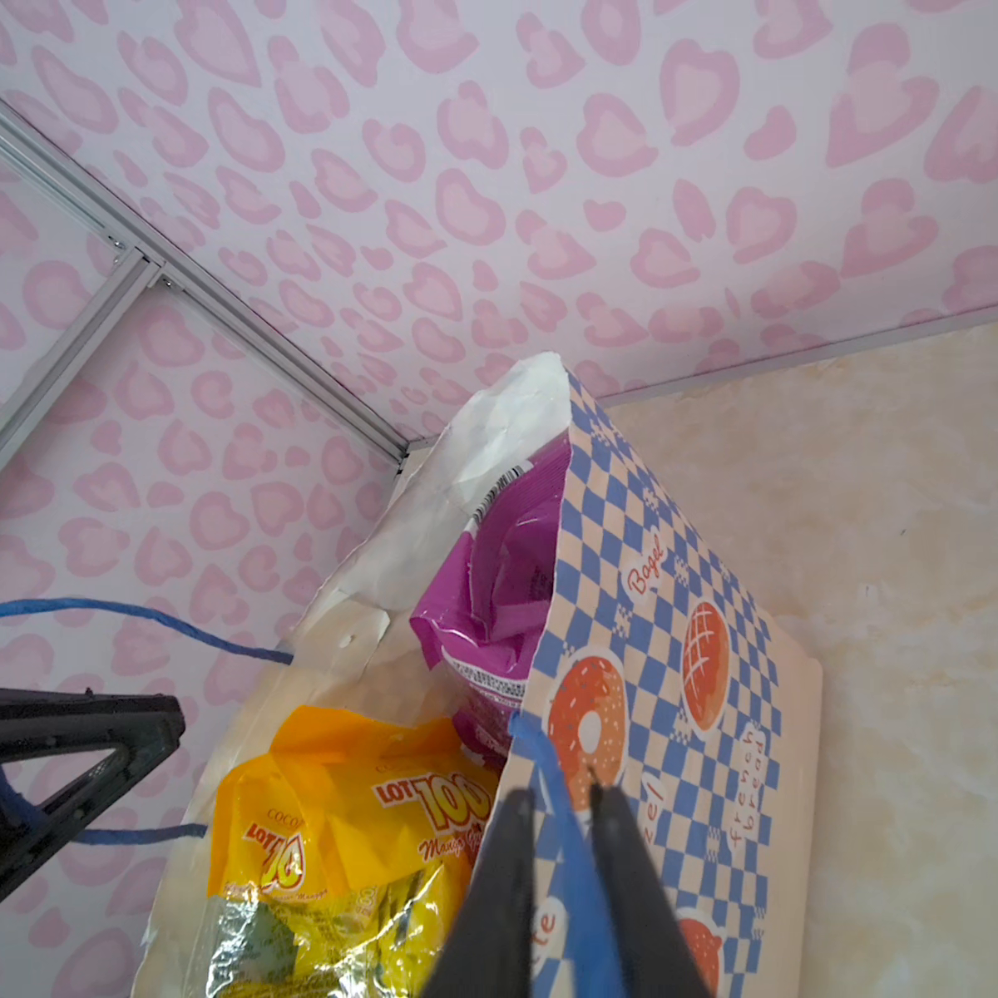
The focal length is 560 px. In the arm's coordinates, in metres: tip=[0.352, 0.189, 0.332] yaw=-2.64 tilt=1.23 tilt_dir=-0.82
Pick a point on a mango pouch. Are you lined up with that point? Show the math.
Mango pouch: pixel (350, 819)
Where the gripper would land if lowered vertically: (896, 930)
Error right in the image ≈ -0.147 m
Error up in the image ≈ 0.028 m
Image right, in the arm's axes = (cos(yaw), sin(yaw)) = (cos(-2.64), sin(-2.64)) = (-0.877, -0.481)
Image up, in the arm's axes = (-sin(yaw), cos(yaw)) = (0.481, -0.877)
Move = error right × image right + error up × image up = -0.147 × (-0.877, -0.481) + 0.028 × (0.481, -0.877) = (0.142, 0.046) m
Target = tip + move = (0.352, 0.189) + (0.142, 0.046) = (0.494, 0.235) m
Length of the move = √(0.142² + 0.046²) = 0.149 m
Lined up (within 0.02 m)? 0.149 ≥ 0.02, so no
